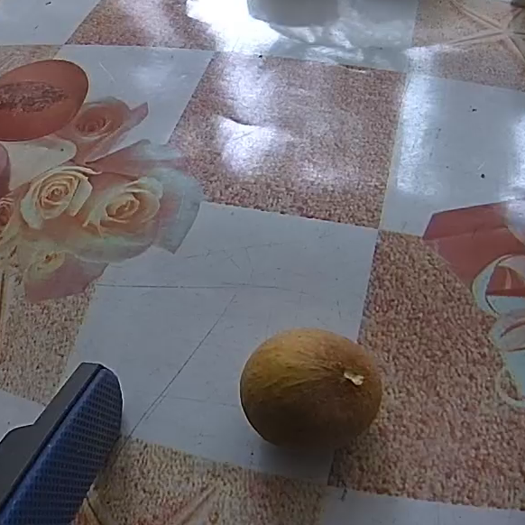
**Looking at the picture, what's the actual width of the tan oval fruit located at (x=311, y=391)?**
around 2.6 cm

